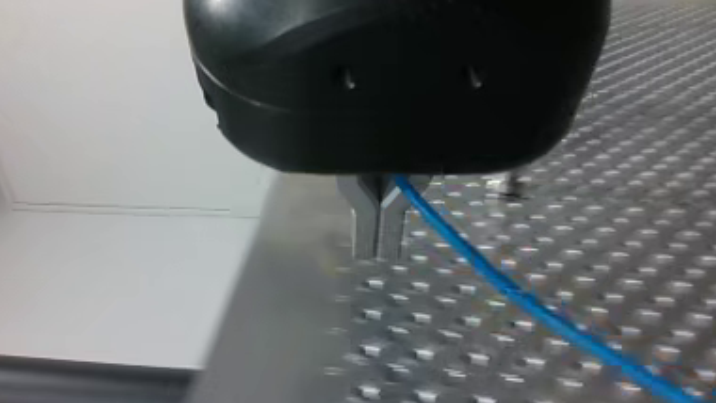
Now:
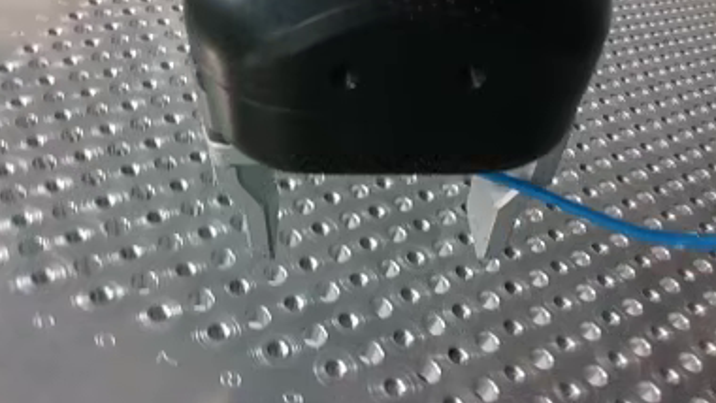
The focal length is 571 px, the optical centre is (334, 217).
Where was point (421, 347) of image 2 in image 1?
out of view
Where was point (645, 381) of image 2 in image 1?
out of view
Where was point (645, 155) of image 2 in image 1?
out of view
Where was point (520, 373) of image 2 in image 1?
out of view
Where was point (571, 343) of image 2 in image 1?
out of view
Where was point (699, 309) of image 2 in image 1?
out of view
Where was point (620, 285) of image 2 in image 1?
out of view
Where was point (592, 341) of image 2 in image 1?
out of view
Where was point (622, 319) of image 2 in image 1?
out of view
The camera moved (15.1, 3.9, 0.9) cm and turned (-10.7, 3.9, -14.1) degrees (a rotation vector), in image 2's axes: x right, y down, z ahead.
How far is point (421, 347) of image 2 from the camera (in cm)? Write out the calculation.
Same point in image 1: out of view, so can't triangulate
Estimated depth ≈ 19.9 cm
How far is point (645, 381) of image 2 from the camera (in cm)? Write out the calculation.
Same point in image 1: out of view, so can't triangulate
Estimated depth ≈ 20.9 cm
